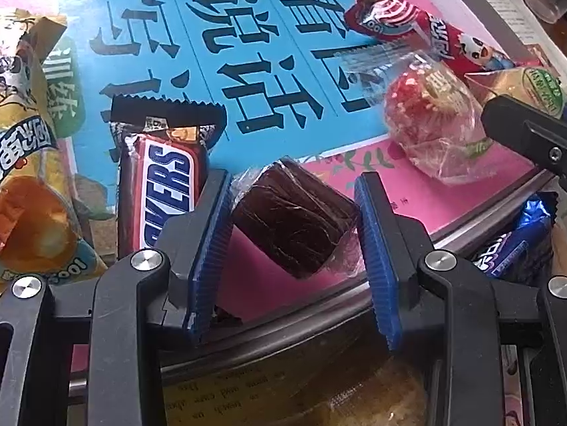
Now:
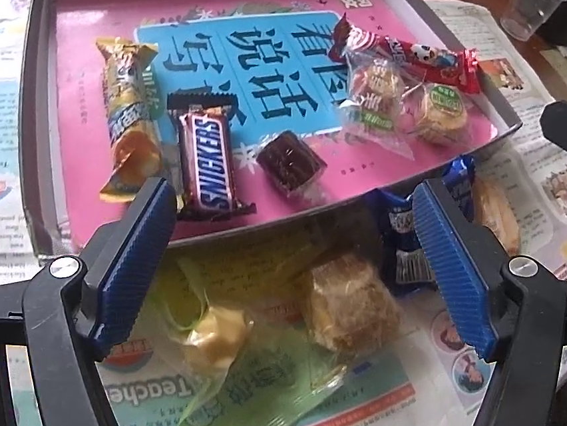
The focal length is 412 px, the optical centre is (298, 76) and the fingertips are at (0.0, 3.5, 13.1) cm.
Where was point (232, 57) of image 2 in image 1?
[194, 33]
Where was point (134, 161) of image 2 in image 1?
[26, 230]
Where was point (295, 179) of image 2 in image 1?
[306, 254]
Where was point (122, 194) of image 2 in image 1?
[4, 290]
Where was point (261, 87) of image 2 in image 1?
[236, 81]
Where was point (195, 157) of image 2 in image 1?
[142, 218]
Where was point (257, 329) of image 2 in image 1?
out of view
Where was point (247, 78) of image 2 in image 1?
[215, 66]
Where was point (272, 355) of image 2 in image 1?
out of view
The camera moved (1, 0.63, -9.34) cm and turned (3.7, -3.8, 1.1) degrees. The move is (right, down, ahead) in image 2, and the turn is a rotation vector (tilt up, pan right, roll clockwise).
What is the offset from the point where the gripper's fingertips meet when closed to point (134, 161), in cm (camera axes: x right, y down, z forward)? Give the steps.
Same point in image 1: (26, 230)
Lens distortion: too large to triangulate
Estimated depth ≈ 17.8 cm
Right of the camera ≈ -7.6 cm
Down from the camera ≈ 4.0 cm
Offset = (right, down, depth) − fingertips = (-7.6, 4.0, 17.8) − (0.0, 3.5, 13.1) = (-7.6, 0.5, 4.7) cm
Between the fingers? no
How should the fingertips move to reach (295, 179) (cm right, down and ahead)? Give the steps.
Same point in image 1: (306, 254)
Lens distortion: noticeable, but triangulation still works here
Corrected for the turn = (306, 254) rotated by (-3.7, 3.8, -1.1) degrees = (338, 287)
Parallax in y = 287 − 179 = 108 px
Pixels from centre = 287 − 76 = 211 px
Depth = (focal length × move down − pixels from centre × move ahead) ÷ parallax = (412 × 0.63 − 211 × (-9.34)) ÷ 108 = (259.56 − (-1970.74)) ÷ 108 = 2230.3 ÷ 108 = 20.7 cm
Right of the camera ≈ -0.2 cm
Down from the camera ≈ 5.3 cm
Offset = (right, down, depth) − fingertips = (-0.2, 5.3, 20.7) − (0.0, 3.5, 13.1) = (-0.2, 1.8, 7.6) cm
Between the fingers? no
